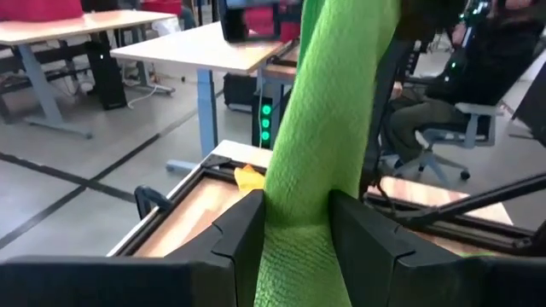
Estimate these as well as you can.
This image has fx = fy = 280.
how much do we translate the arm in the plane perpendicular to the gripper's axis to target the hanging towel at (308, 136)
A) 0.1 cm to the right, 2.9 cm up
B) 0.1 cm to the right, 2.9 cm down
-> A
